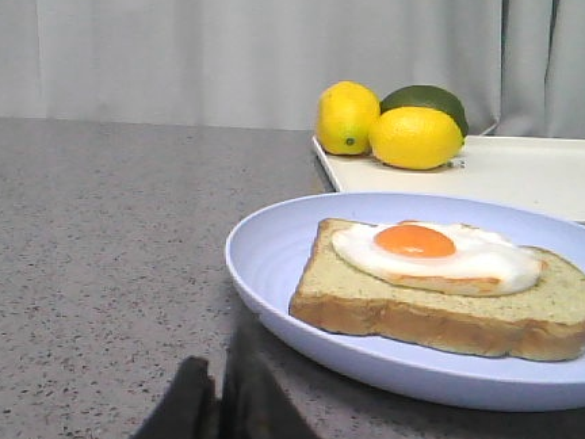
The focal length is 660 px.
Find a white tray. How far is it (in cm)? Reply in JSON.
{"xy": [555, 179], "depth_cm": 60.0}
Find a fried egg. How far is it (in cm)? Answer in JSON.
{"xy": [444, 264], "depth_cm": 31.9}
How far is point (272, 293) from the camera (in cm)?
34.5
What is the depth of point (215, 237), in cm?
43.6
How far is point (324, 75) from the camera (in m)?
0.745
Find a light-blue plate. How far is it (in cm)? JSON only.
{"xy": [271, 266], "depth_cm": 36.8}
